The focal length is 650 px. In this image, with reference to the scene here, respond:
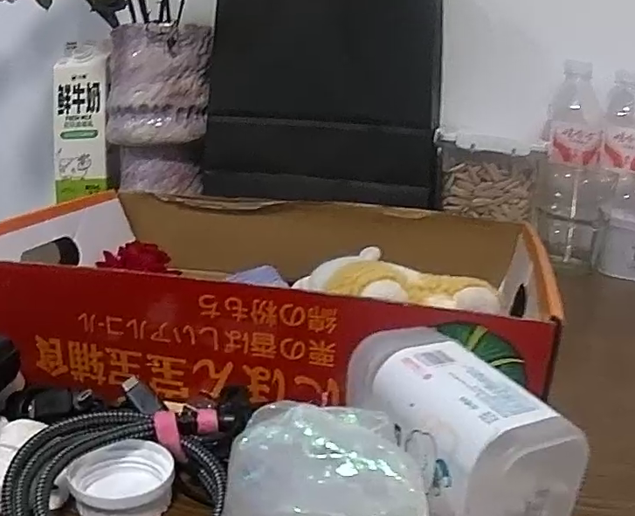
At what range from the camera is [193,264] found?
20.87 inches

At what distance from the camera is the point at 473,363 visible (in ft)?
0.700

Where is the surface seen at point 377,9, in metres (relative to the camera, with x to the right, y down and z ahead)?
(0.064, -0.272, 0.668)

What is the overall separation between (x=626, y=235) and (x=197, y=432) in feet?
1.776

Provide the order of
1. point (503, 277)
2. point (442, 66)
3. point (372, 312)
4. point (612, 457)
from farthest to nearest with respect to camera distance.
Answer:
point (442, 66) → point (503, 277) → point (612, 457) → point (372, 312)

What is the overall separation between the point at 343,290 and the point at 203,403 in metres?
0.098

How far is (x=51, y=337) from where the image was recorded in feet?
0.986

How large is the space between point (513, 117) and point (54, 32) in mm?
663

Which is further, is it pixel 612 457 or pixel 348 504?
pixel 612 457

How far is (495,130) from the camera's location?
774 mm

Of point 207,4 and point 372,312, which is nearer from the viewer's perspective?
point 372,312

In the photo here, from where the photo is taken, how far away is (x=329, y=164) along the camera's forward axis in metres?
0.716

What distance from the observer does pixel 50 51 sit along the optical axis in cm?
90.0

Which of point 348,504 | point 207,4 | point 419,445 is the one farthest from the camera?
point 207,4

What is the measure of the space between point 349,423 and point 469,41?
67.5 centimetres

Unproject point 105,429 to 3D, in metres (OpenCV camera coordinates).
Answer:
(-0.085, 0.066, 0.242)

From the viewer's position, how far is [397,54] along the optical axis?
671 millimetres

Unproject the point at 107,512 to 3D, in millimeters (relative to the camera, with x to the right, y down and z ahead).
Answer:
(-76, 89, 212)

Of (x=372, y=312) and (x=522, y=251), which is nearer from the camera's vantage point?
(x=372, y=312)

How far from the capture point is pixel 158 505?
0.220 metres

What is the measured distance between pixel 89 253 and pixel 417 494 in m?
0.368

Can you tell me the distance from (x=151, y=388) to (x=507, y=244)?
0.285 meters

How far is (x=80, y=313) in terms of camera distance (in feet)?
0.958
